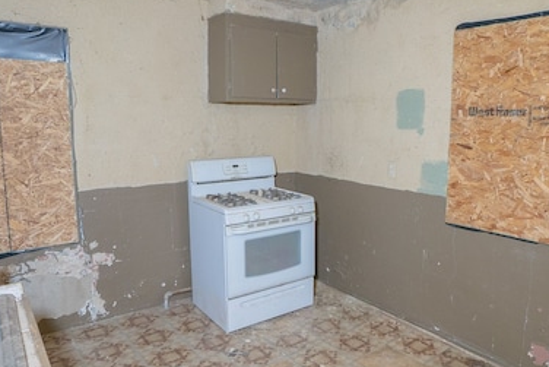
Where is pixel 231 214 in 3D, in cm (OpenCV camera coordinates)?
(-28, 21, 294)

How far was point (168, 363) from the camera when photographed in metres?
2.72

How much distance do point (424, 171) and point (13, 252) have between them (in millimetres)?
2780

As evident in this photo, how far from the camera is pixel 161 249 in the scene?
3.47 m

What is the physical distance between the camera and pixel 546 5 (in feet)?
6.86

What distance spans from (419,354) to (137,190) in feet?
7.64

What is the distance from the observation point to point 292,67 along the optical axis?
353 cm

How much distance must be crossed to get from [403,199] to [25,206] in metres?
2.57

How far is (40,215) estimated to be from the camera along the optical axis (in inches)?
118

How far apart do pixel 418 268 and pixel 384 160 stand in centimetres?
83

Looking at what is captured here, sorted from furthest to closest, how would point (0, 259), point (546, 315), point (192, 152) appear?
point (192, 152) → point (0, 259) → point (546, 315)

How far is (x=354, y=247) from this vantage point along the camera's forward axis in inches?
139

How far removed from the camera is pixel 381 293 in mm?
3290

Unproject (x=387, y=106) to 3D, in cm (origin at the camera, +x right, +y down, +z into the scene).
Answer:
(86, -58, 307)

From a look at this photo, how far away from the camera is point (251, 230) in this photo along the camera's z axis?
3040mm

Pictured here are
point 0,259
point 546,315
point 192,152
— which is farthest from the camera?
point 192,152

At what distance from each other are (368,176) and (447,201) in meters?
0.75

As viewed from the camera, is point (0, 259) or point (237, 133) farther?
point (237, 133)

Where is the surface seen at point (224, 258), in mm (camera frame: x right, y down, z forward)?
(-337, 518, 2999)

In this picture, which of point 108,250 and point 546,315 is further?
point 108,250

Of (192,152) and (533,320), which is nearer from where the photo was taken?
(533,320)

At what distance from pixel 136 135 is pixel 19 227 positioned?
0.96m

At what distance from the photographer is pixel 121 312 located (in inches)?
133
